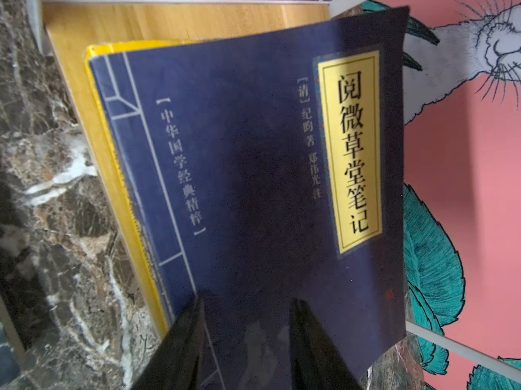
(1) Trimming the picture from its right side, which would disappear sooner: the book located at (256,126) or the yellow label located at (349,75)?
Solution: the yellow label
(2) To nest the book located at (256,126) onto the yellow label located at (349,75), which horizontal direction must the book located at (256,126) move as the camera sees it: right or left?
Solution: right
